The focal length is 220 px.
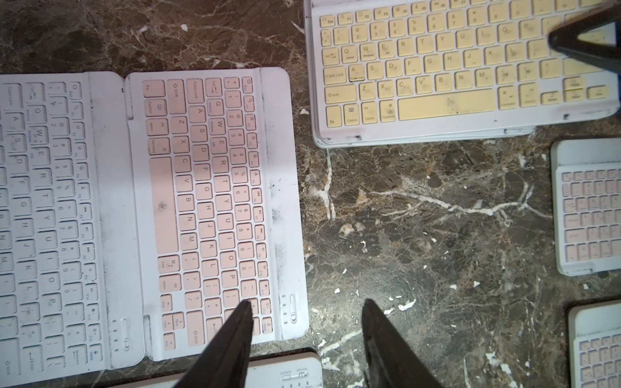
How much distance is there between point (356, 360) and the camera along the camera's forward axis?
22.7 cm

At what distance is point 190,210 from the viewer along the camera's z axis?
0.202 metres

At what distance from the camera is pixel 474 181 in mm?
246

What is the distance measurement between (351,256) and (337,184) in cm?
7.2

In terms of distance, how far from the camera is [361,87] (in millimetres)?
215

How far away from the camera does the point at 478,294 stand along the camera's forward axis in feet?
0.806

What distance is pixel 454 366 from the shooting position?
24.1cm

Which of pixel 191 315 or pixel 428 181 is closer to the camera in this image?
pixel 191 315

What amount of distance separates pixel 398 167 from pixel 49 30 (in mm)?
347

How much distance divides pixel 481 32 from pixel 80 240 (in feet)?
1.412

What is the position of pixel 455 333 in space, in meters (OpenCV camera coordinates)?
(0.166, 0.150, 0.242)

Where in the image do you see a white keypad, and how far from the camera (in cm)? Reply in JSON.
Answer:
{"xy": [47, 215], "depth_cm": 18.7}

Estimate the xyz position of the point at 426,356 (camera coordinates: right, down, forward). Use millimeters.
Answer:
(131, 171, 237)

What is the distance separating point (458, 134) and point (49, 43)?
397mm

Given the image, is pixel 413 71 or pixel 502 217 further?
pixel 502 217

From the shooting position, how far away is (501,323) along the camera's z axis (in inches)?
9.80

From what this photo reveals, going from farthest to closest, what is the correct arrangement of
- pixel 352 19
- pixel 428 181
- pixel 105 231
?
1. pixel 428 181
2. pixel 352 19
3. pixel 105 231

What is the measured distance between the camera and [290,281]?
0.701 feet
